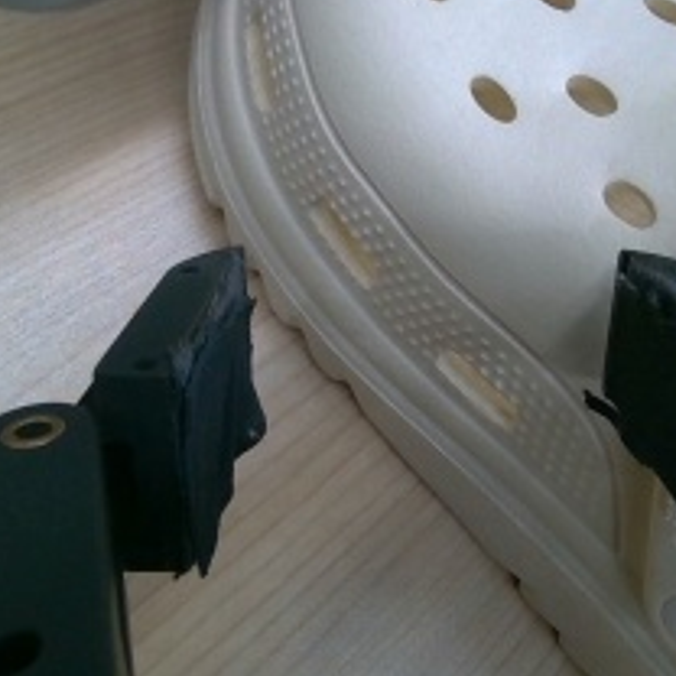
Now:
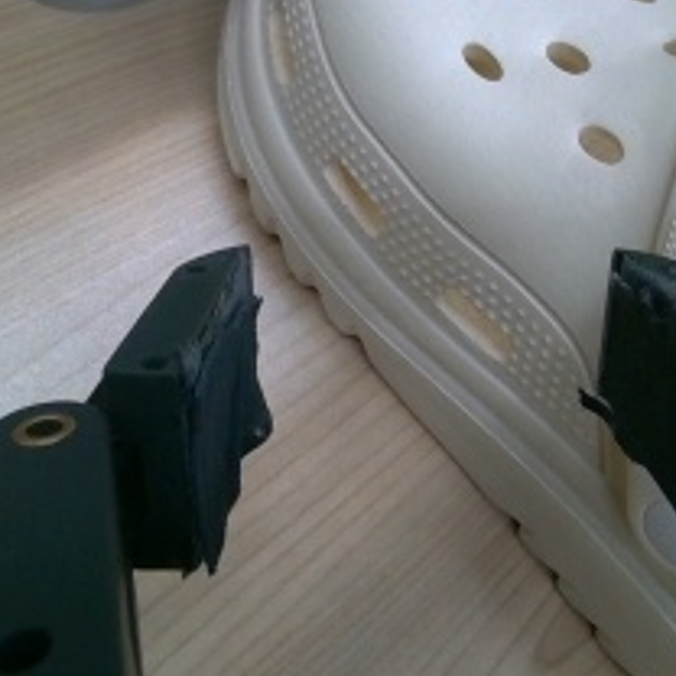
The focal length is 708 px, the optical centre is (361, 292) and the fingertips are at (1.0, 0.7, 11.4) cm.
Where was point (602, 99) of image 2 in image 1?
[631, 148]
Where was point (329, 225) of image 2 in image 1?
[315, 268]
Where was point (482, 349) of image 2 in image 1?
[487, 415]
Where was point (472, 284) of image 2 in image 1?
[477, 350]
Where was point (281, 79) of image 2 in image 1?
[260, 104]
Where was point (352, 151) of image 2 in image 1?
[342, 195]
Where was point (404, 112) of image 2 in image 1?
[402, 156]
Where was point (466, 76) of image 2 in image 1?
[474, 116]
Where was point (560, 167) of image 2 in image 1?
[581, 229]
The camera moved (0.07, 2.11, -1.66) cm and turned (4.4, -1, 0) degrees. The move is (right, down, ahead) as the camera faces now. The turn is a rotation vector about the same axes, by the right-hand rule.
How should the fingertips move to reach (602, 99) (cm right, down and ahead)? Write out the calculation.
In image 1: (631, 148)
Lens distortion: small
With the camera's turn undone = (631, 148) rotated by (-4.4, 1, 0) degrees = (642, 203)
Shift in y = 203 - 99 = 104 px
Pixels from centre = 203 - 292 = -89 px
Depth = (focal length · move down - pixels from centre · move ahead) / shift = (708 · 2.11 - (-89) · (-1.66)) / 104 = (1493.88 - 147.74) / 104 = 1346.14 / 104 = 12.9 cm
Right of the camera = (x - centre x) · depth / focal length = (602 - 361) · 12.9 / 708 = 4.4 cm
Down from the camera = (y - centre y) · depth / focal length = (99 - 292) · 12.9 / 708 = -3.5 cm
Offset = (right, down, depth) - fingertips = (4.4, -3.5, 12.9) - (1.0, 0.7, 11.4) = (3.4, -4.2, 1.5) cm
Would closing now pinch that exact spot? no
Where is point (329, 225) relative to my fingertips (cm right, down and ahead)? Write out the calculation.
In image 1: (315, 268)
Lens distortion: small
With the camera's turn undone = (315, 268) rotated by (-4.4, 1, 0) degrees = (327, 322)
Shift in y = 322 - 225 = 97 px
Pixels from centre = 322 - 292 = 30 px
Depth = (focal length · move down - pixels from centre · move ahead) / shift = (708 · 2.11 - 30 · (-1.66)) / 97 = (1493.88 - (-49.8)) / 97 = 1543.68 / 97 = 15.9 cm
Right of the camera = (x - centre x) · depth / focal length = (329 - 361) · 15.9 / 708 = -0.7 cm
Down from the camera = (y - centre y) · depth / focal length = (225 - 292) · 15.9 / 708 = -1.5 cm
Offset = (right, down, depth) - fingertips = (-0.7, -1.5, 15.9) - (1.0, 0.7, 11.4) = (-1.7, -2.2, 4.5) cm
Would closing now pinch that exact spot? no
